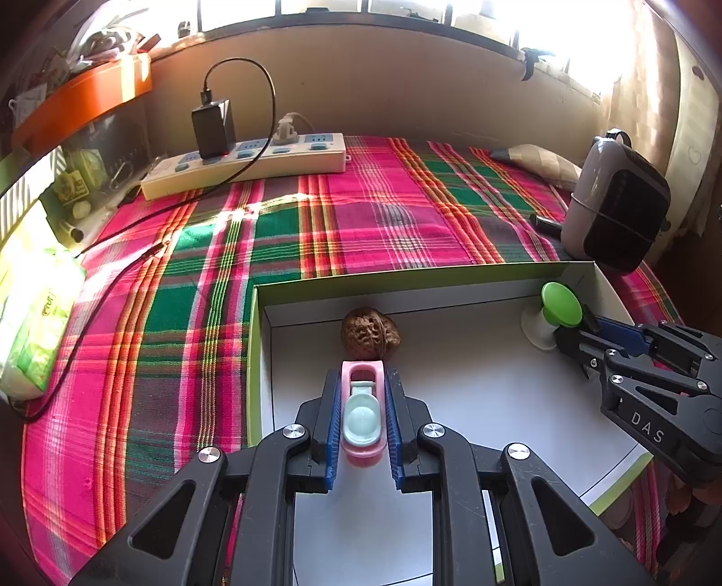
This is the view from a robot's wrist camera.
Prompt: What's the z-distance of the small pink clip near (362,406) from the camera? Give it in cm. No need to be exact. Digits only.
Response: 10

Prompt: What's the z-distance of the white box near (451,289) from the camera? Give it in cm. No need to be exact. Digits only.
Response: 15

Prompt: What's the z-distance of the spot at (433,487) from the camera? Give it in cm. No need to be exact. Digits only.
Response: 6

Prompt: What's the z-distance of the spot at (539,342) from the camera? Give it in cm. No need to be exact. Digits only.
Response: 15

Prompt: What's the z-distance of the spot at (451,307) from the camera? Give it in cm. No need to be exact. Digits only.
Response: 17

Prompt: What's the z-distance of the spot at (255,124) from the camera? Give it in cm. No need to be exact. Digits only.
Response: 37

